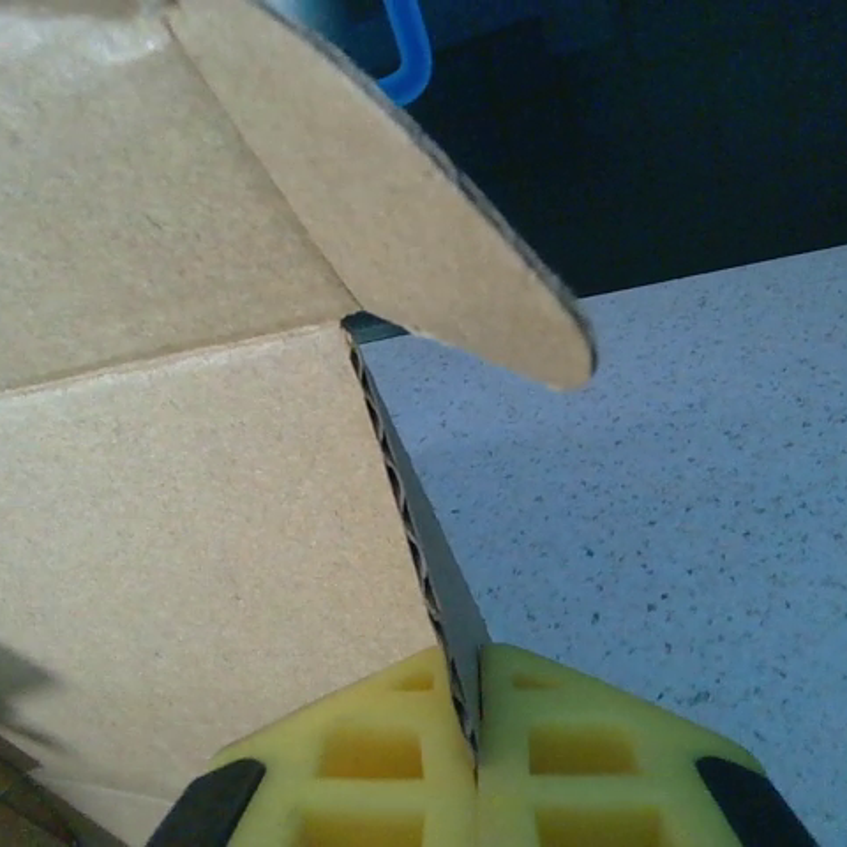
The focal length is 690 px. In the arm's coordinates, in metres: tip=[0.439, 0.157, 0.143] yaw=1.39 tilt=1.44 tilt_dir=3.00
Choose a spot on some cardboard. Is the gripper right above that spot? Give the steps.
Cardboard: pixel (156, 554)
Where the gripper would land: (476, 687)
Offset right in the image: about -0.046 m
Offset up in the image: about 0.020 m
Image right, in the arm's axes = (cos(yaw), sin(yaw)) = (cos(1.39), sin(1.39)) = (0.180, 0.984)
Image up, in the arm's axes = (-sin(yaw), cos(yaw)) = (-0.984, 0.180)
Move = offset right * image right + offset up * image up = -0.046 * (0.180, 0.984) + 0.020 * (-0.984, 0.180) = (-0.028, -0.042) m
Target = tip + move = (0.439, 0.157) + (-0.028, -0.042) = (0.411, 0.115) m
Distance to move = sqrt((-0.028)^2 + (-0.042)^2) = 0.050 m
Lined up (within 0.02 m)? 0.050 >= 0.02, so no
